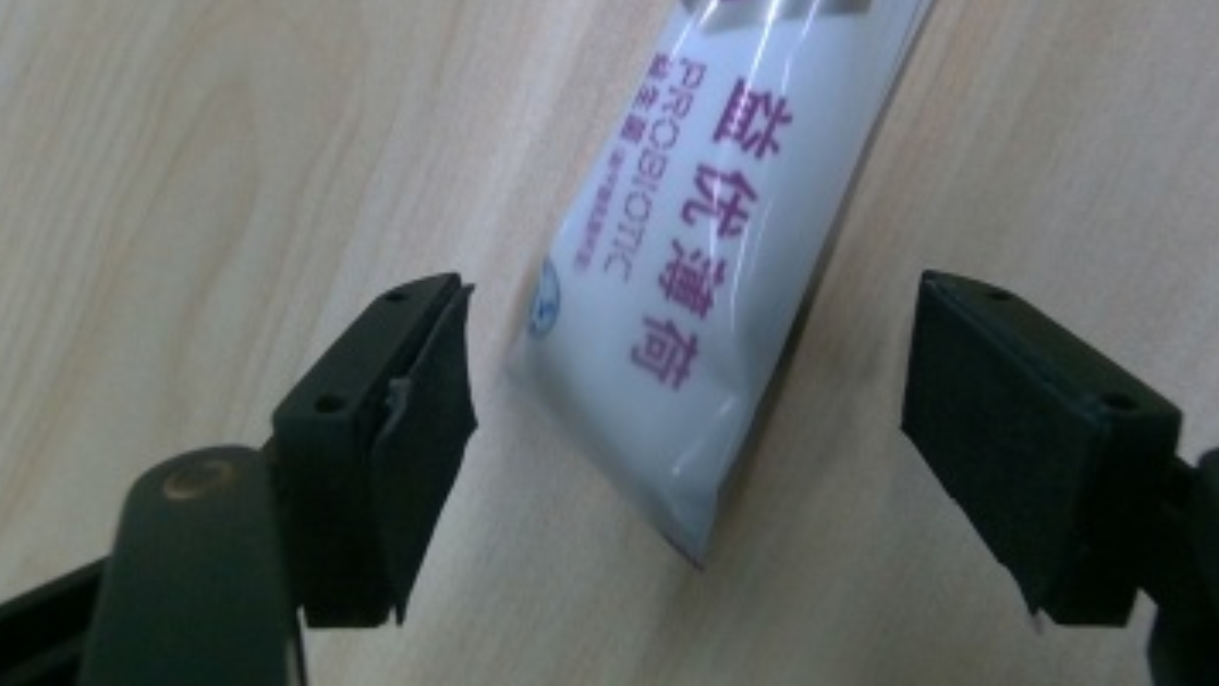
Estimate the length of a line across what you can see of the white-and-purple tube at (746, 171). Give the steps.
Physical size ~ 2.9 cm
Endpoints: (623, 119), (834, 208)
Apparent size = sqrt((834 - 623)**2 + (208 - 119)**2) = 229 px
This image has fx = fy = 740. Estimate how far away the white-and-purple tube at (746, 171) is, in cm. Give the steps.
Distance from the camera = focal length * physical size / apparent size = 740 * 2.9 / 229 = 9.4 cm
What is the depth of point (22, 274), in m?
0.139
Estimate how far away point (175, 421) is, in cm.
13.6
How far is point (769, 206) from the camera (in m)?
0.090
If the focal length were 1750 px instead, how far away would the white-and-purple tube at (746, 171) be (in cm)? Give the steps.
Distance from the camera = focal length * physical size / apparent size = 1750 * 2.9 / 229 = 22.2 cm
